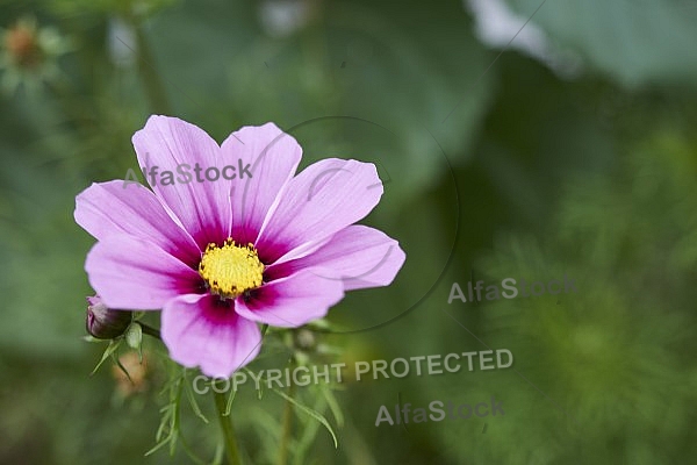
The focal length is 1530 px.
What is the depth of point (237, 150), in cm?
35.7
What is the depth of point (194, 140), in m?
0.348
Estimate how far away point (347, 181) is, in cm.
34.3
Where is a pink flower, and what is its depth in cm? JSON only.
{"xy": [232, 240], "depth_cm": 36.4}
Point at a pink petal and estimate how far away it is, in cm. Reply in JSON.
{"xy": [351, 259], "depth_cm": 33.8}
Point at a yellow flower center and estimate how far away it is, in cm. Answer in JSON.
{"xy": [231, 269], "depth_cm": 35.0}
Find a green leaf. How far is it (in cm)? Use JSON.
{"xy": [310, 413], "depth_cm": 35.1}
